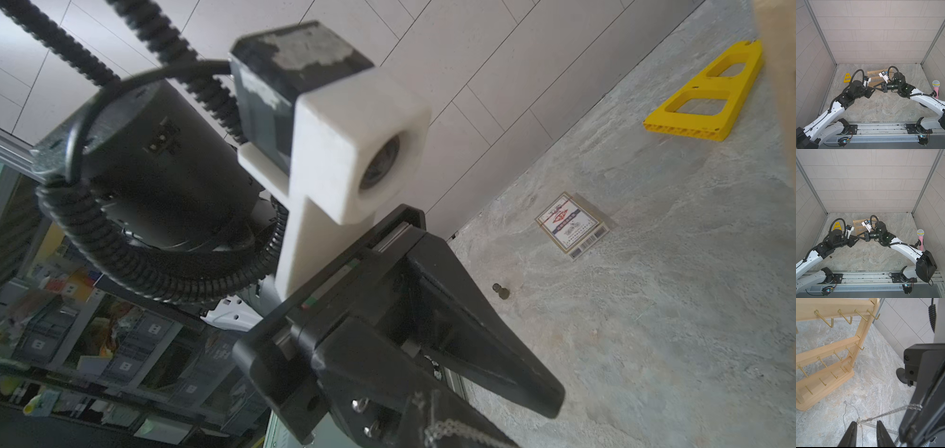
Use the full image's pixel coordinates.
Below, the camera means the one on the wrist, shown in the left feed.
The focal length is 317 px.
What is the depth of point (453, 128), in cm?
63.6
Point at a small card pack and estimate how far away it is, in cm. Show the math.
Location: (571, 226)
Endpoints: (552, 203), (591, 246)
Span in pixels = √((591 - 552)² + (246 - 203)²) = 58 px
Physical span ≈ 8.3 cm
Depth = focal length · physical span / span in pixels = 317 · 8.3 / 58 = 45.4 cm
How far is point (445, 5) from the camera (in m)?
0.53
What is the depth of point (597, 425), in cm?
31.3
